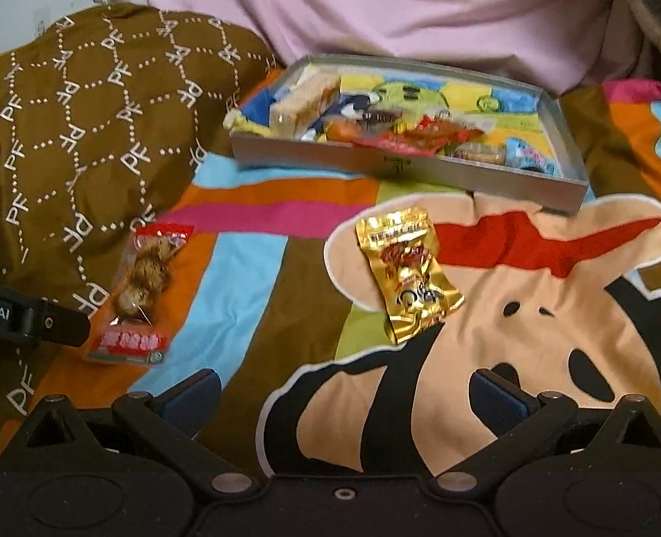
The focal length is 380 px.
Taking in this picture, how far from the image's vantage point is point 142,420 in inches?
2.90

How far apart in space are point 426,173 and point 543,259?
12.5 centimetres

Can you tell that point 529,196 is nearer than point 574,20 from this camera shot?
Yes

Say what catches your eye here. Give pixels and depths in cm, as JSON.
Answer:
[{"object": "soft blanket", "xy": [259, 286], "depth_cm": 29.3}, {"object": "gold packet", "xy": [410, 275], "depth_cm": 28.2}]

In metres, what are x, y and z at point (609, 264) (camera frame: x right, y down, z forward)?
(0.213, -0.005, 0.237)

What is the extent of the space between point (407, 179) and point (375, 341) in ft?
0.501

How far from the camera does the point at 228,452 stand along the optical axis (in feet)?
0.637

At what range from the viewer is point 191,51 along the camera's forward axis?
388mm

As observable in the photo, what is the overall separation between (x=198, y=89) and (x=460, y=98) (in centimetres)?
33.0

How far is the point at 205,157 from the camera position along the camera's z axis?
39.3cm

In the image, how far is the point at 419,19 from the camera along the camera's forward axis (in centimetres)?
44.8

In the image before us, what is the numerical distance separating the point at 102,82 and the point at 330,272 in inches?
13.95

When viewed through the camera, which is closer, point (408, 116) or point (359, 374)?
point (359, 374)

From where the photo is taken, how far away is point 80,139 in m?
0.334

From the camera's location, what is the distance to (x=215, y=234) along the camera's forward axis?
31.5cm

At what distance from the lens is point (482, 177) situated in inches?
12.27

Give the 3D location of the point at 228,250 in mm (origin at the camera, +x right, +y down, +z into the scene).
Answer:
(-83, -15, 306)

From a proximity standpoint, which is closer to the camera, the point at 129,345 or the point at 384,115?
the point at 129,345
